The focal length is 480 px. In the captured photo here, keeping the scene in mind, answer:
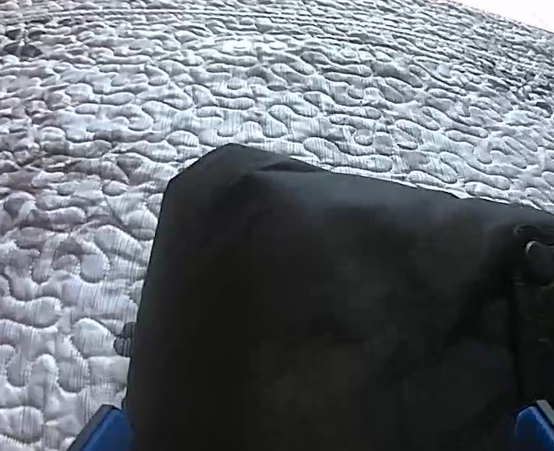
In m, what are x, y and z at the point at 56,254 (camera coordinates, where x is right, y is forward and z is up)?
(-0.134, 0.270, -0.015)

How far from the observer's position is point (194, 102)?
37.1cm

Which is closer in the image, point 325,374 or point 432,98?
point 325,374

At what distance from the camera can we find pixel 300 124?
0.362 m

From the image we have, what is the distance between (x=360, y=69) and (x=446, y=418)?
34.9cm

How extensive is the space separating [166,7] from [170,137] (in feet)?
0.762

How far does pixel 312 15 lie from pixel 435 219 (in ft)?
1.274

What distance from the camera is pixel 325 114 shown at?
374mm

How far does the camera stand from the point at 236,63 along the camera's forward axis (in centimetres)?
41.2

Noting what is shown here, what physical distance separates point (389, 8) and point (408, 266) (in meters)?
0.468

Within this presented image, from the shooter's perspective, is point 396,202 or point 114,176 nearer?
point 396,202

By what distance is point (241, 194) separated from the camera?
20.7 centimetres

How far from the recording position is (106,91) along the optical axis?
0.372 metres

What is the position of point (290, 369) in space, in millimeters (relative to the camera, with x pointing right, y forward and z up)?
(4, 163, -50)

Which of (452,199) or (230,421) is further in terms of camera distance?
(452,199)

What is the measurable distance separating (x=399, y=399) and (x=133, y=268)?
0.173 meters

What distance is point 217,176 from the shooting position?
0.222 metres

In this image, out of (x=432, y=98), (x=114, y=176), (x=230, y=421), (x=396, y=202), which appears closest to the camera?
(x=230, y=421)

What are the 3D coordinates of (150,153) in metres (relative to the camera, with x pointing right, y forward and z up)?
(-0.088, 0.326, 0.050)

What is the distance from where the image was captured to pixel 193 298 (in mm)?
194

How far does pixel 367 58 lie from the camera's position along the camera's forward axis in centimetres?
44.1

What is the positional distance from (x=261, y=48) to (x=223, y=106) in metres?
0.101

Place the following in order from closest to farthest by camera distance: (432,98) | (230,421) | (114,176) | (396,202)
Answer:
1. (230,421)
2. (396,202)
3. (114,176)
4. (432,98)
